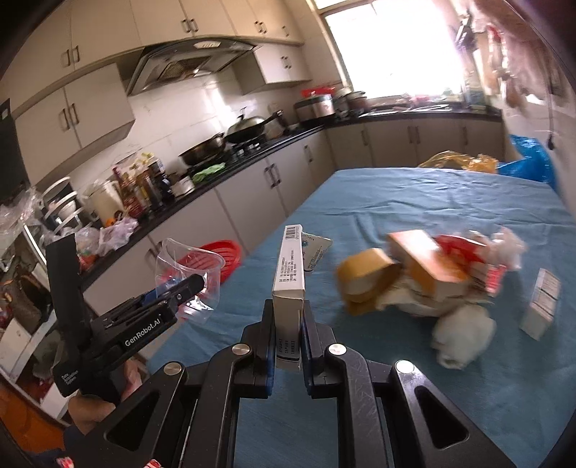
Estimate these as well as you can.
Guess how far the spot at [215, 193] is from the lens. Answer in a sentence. It's about 99.9cm away.
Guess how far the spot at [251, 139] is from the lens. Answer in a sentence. It's about 138.8cm away.
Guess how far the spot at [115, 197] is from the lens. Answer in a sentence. It's about 83.0cm away.
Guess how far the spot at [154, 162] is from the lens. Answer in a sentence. It's about 89.8cm away.
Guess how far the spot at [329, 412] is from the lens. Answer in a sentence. It's about 15.5cm away.
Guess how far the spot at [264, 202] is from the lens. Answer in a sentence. It's about 125.7cm away.
